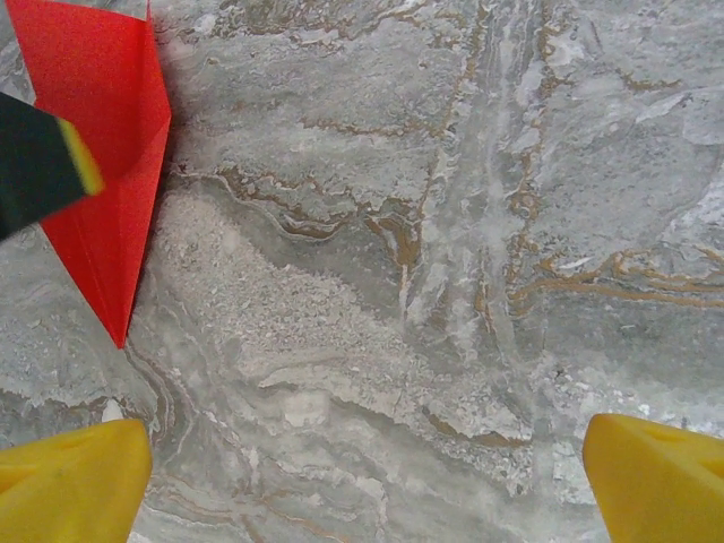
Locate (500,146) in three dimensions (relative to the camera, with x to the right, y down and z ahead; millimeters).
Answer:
(53, -48, 170)

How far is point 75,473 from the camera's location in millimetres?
72

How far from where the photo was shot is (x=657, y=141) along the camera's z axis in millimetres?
146

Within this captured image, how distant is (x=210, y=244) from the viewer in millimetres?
233

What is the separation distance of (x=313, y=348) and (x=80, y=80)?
0.657ft

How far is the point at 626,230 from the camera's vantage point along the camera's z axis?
0.482ft

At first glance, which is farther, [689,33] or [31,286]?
[31,286]

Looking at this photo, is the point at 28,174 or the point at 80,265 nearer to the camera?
the point at 28,174

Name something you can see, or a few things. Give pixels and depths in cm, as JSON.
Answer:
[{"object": "paper", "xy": [108, 216], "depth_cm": 25.5}]

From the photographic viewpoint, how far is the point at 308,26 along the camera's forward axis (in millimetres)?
221

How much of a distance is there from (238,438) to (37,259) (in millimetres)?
215

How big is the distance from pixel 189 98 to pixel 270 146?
7.4 cm

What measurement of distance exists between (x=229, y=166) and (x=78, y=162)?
6.8cm

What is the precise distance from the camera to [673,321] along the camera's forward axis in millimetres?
138

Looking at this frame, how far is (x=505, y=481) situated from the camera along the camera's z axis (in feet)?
0.506

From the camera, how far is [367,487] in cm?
17.7

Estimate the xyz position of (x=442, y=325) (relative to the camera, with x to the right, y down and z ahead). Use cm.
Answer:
(3.1, 2.1, 17.1)

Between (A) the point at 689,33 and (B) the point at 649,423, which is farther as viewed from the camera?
(A) the point at 689,33
